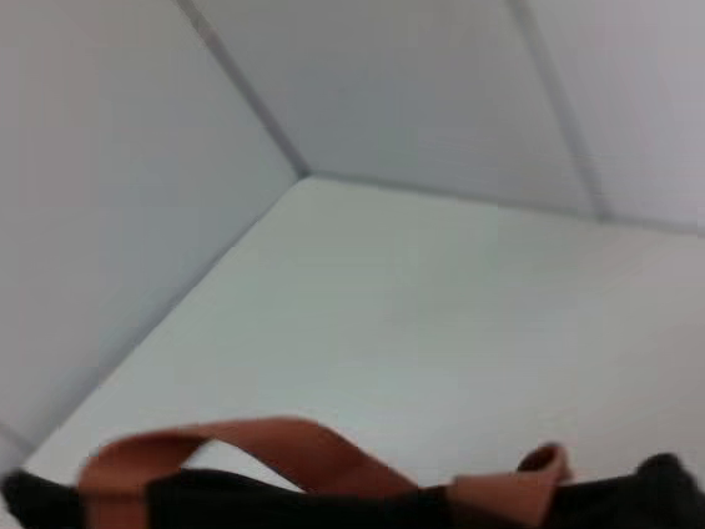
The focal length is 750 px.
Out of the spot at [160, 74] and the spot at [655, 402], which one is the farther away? spot at [160, 74]
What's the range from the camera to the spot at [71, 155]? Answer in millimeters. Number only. 713
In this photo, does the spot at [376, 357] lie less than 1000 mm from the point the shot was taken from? yes
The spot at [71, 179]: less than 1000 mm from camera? yes
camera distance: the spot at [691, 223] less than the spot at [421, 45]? yes
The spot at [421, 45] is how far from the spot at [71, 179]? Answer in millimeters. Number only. 360
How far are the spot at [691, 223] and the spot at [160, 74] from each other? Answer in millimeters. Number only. 507
